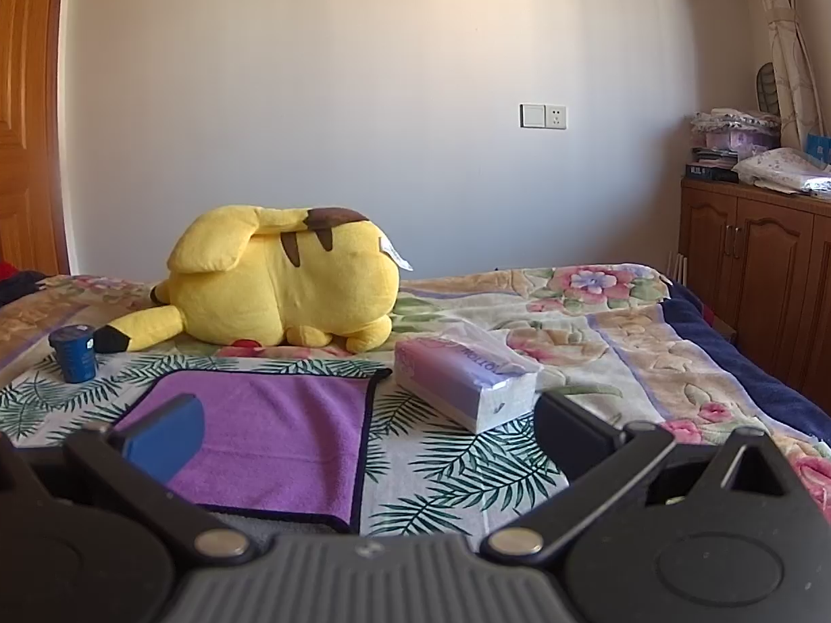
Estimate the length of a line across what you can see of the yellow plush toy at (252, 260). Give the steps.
Physical span ~ 20.7 cm
Opposite edges: (252, 207), (252, 339)
Span in the image = 339 - 207 = 132 px
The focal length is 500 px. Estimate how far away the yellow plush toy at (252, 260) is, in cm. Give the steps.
Distance from the camera = focal length * physical span / span in the image = 500 * 20.7 / 132 = 78.4 cm
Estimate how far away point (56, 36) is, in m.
1.557
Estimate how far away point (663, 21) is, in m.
1.452
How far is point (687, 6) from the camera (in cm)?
141.8
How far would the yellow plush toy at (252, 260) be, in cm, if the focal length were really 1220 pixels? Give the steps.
Distance from the camera = focal length * physical span / span in the image = 1220 * 20.7 / 132 = 191.3 cm
